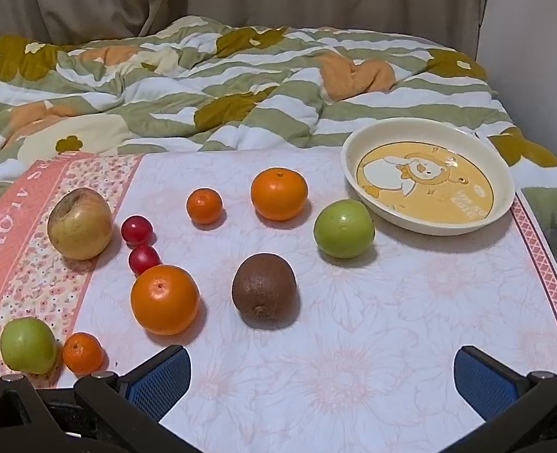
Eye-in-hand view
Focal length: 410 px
Prompt: From the camera's point of view, which is nearer: the point at (422, 9) or the point at (99, 47)?
(A) the point at (99, 47)
(B) the point at (422, 9)
Response: (A) the point at (99, 47)

Prompt: Compute the depth of the point at (407, 221) in camera coordinates.
(A) 175.7 cm
(B) 381.9 cm
(C) 80.9 cm
(D) 37.2 cm
Response: (D) 37.2 cm

Prompt: closest to cam between the point at (261, 202) and the point at (267, 50)?
(A) the point at (267, 50)
(B) the point at (261, 202)
Response: (B) the point at (261, 202)

Prompt: What depth would a depth sensor at the camera report for the point at (3, 403)?
(A) 7.2 cm
(B) 4.9 cm
Response: (A) 7.2 cm

Prompt: Distance of the point at (423, 161) from the lens?
(A) 48.2 cm
(B) 73.7 cm
Response: (A) 48.2 cm

Prompt: Report the point-to-point distance between the point at (423, 161) and the point at (99, 47).
(A) 113.5 cm
(B) 181.1 cm
(C) 289.0 cm
(D) 71.1 cm
Response: (A) 113.5 cm

